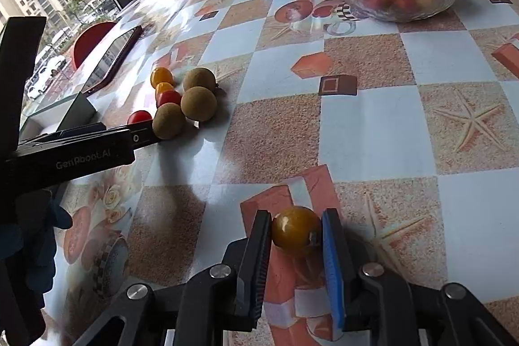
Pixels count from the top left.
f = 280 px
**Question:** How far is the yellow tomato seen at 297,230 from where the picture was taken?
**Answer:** 4.3 inches

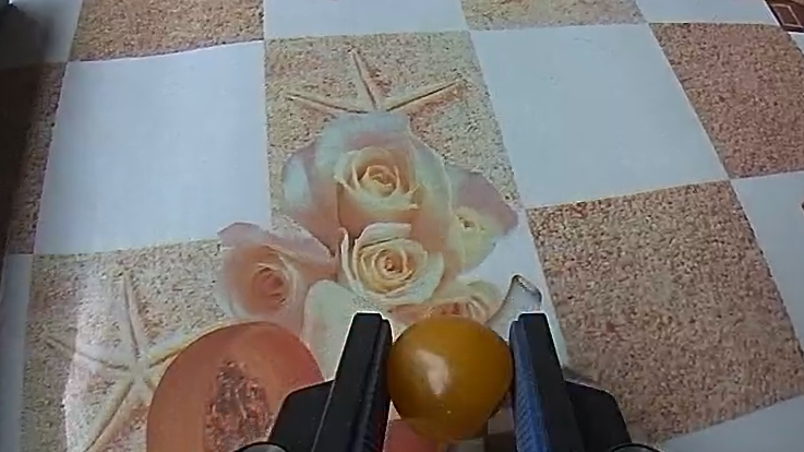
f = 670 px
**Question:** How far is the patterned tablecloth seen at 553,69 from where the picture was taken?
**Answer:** 8.0 inches

